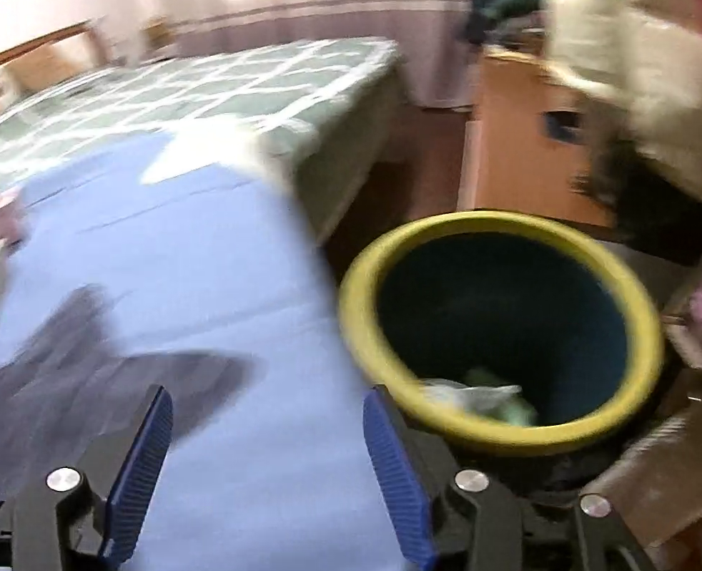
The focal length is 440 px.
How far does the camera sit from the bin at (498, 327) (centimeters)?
Approximately 43.1 cm.

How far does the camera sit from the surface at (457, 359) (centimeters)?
Somewhere near 46.1 cm.

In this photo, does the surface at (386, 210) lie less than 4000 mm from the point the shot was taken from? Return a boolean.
true

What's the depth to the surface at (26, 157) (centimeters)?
About 121.9 cm.

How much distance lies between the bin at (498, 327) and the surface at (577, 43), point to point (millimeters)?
Around 294 mm.

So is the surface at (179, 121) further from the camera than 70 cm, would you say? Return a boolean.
true

